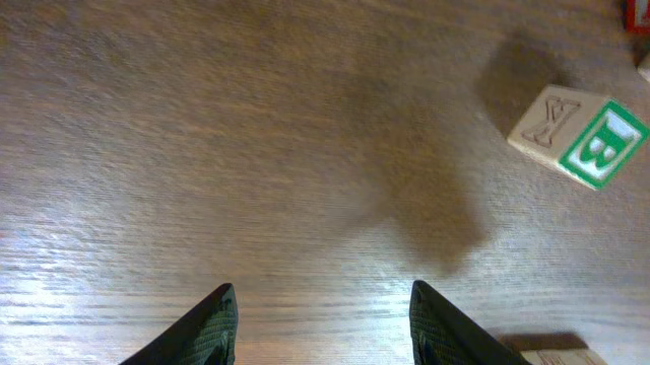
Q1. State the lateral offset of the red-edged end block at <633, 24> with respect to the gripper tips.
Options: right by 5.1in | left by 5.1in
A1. right by 5.1in

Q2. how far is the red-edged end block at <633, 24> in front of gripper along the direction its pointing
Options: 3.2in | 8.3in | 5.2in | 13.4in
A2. 3.2in

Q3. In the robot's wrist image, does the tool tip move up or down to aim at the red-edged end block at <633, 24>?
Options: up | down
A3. up

